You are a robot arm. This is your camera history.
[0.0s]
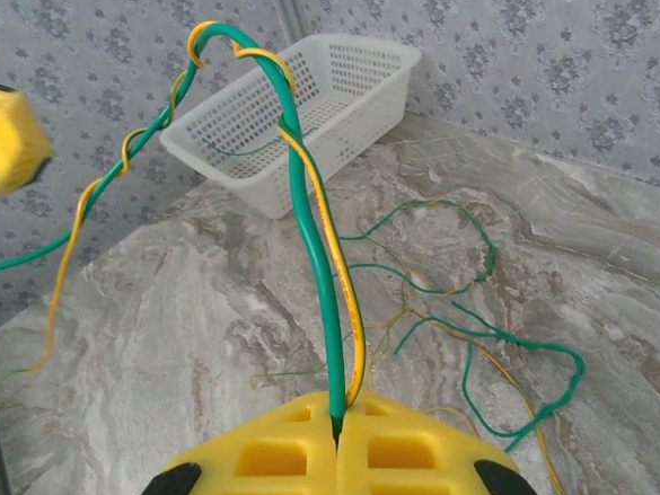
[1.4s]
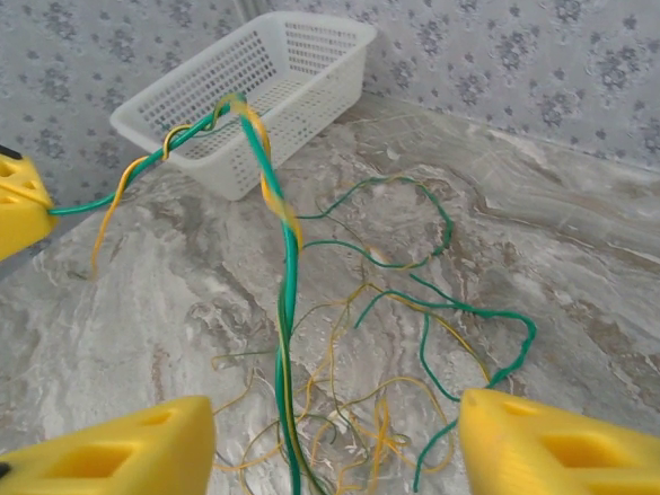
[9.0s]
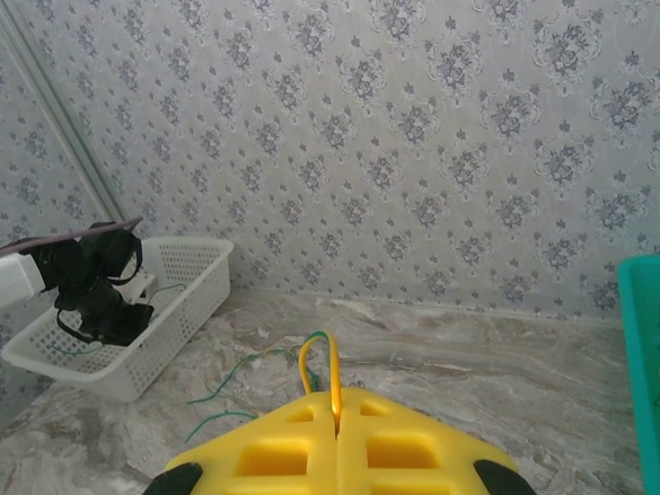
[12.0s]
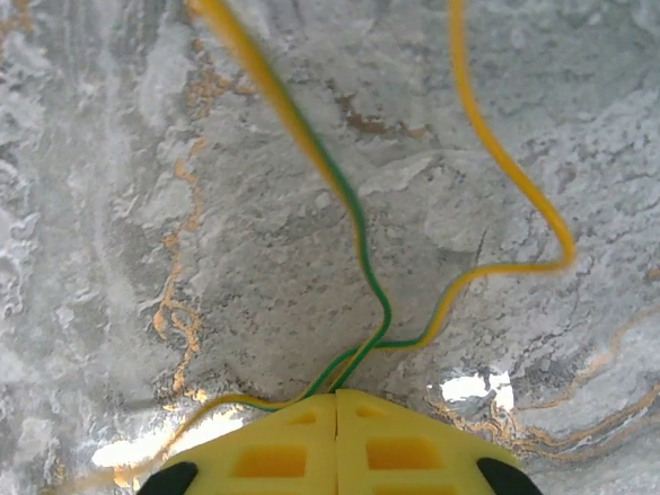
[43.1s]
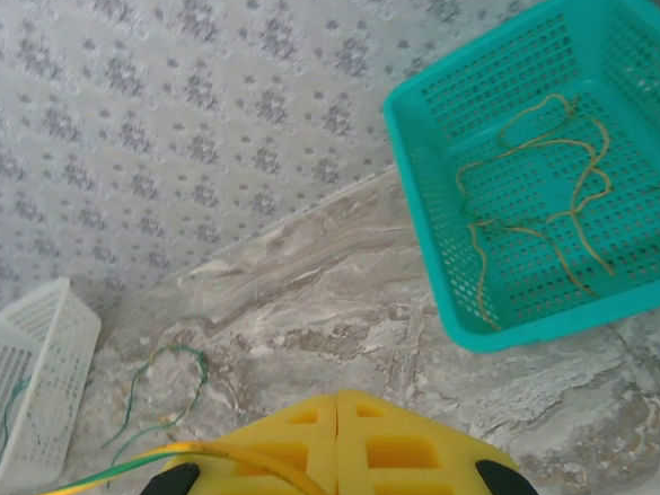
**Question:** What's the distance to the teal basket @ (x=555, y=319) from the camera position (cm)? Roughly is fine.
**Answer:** Approximately 30 cm.

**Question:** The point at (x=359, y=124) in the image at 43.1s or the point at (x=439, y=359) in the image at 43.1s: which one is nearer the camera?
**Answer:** The point at (x=439, y=359) in the image at 43.1s, it seems.

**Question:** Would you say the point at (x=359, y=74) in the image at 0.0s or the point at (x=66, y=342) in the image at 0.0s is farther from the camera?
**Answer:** The point at (x=359, y=74) in the image at 0.0s is further away.

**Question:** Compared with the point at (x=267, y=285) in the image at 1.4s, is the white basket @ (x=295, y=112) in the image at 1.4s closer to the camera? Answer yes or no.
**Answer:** No

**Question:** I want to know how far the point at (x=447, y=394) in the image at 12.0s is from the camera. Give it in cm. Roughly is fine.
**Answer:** 9 cm.

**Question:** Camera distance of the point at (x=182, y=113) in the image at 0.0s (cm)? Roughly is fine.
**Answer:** It's about 74 cm away.

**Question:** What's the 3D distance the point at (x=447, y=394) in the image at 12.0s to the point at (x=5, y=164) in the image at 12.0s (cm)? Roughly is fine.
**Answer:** Just about 10 cm.

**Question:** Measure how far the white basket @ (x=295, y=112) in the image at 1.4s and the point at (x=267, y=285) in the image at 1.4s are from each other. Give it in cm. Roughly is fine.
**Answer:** It's about 24 cm.

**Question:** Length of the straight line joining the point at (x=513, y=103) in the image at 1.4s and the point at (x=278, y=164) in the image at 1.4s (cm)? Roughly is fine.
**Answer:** About 32 cm apart.

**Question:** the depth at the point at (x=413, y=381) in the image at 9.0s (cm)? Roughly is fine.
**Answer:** Its depth is about 59 cm.

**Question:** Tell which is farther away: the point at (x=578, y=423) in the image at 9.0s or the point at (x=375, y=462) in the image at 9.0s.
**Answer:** The point at (x=578, y=423) in the image at 9.0s sits farther back.

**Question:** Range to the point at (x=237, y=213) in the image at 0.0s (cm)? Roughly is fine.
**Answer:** I'd estimate 66 cm.

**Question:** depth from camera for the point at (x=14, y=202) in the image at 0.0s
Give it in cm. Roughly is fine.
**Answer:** The camera is 64 cm from the point at (x=14, y=202) in the image at 0.0s.

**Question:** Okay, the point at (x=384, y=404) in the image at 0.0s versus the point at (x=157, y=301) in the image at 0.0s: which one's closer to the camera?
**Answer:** the point at (x=384, y=404) in the image at 0.0s

